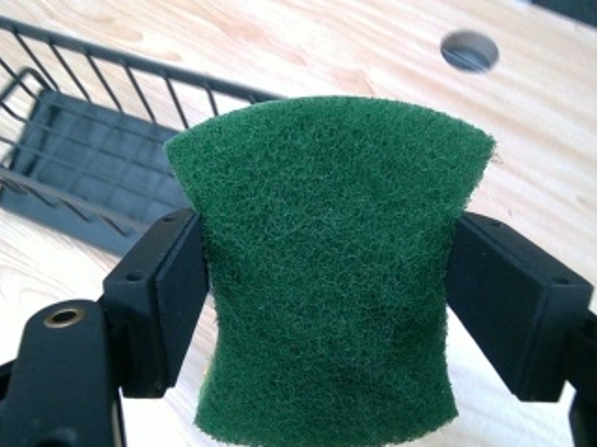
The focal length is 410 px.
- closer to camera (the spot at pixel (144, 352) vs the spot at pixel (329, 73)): The spot at pixel (144, 352)
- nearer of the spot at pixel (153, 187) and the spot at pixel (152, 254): The spot at pixel (152, 254)
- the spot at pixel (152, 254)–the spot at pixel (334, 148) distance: 0.04 metres
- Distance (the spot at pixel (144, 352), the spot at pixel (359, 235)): 0.05 metres
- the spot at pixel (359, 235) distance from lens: 0.09 metres
